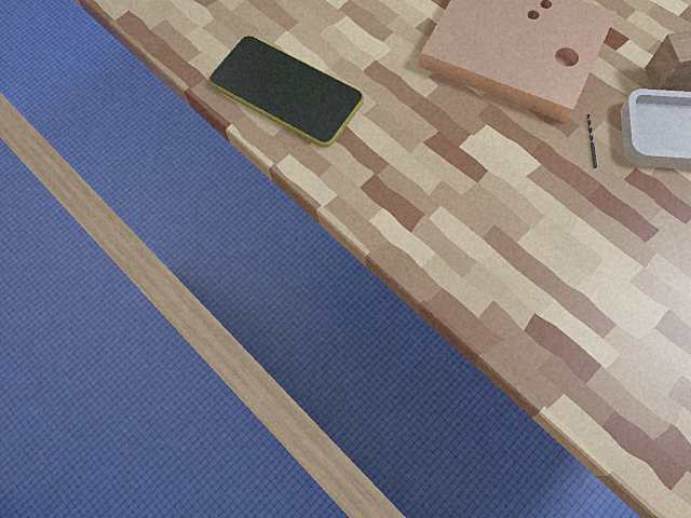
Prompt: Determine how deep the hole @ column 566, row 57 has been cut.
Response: 0.5 in.

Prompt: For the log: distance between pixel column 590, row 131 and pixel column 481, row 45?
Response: 5.5 in.

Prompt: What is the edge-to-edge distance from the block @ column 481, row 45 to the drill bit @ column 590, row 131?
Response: 0.6 in.

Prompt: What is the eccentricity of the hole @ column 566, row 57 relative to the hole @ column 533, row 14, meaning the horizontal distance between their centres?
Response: 2.4 in.

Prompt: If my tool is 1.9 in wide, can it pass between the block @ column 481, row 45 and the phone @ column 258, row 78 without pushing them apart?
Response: Yes.

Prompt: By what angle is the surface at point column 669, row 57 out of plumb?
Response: 0 deg.

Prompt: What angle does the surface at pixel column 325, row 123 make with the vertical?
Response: 90 deg.

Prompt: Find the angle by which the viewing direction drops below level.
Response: 69 deg.

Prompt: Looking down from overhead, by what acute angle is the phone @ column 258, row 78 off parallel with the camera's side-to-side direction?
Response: 33 deg.

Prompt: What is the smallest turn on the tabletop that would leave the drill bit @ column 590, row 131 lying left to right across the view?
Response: 88 deg.

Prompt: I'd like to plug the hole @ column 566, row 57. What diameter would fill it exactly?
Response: 0.9 in.

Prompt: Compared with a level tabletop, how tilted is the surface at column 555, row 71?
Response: 0 deg.

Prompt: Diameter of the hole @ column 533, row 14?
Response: 0.5 in.

